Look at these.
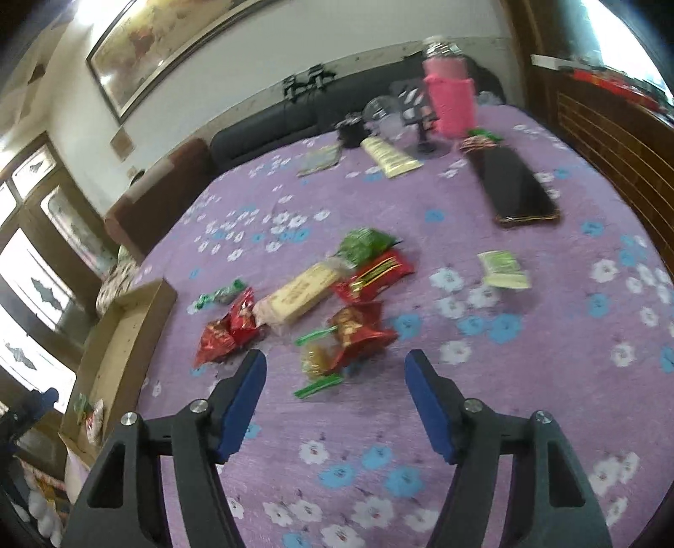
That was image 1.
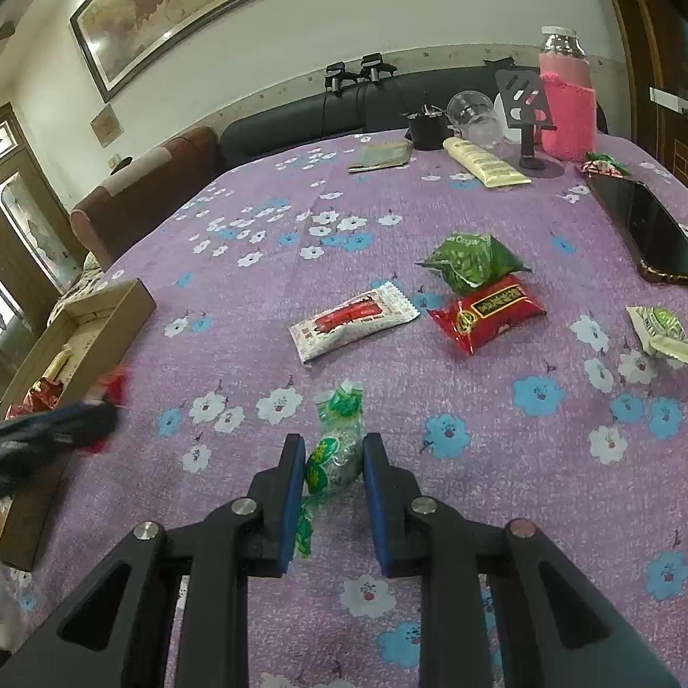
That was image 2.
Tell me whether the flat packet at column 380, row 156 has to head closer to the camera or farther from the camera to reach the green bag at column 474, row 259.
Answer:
closer
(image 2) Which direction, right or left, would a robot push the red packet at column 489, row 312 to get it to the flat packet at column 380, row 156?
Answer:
left
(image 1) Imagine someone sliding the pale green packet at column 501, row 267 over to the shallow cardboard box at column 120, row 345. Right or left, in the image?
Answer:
left
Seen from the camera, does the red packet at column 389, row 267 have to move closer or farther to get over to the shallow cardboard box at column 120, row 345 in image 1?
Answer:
farther
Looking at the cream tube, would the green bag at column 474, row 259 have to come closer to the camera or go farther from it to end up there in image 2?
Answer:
farther
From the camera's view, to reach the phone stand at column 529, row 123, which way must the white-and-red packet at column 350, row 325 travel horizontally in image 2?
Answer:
right
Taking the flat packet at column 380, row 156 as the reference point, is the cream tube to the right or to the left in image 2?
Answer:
right
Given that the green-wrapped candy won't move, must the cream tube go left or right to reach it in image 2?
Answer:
left
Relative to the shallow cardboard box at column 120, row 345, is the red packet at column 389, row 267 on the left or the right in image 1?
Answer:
right
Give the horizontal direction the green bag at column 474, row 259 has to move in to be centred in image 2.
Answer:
left
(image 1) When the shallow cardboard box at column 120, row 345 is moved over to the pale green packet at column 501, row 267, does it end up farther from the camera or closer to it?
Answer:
closer
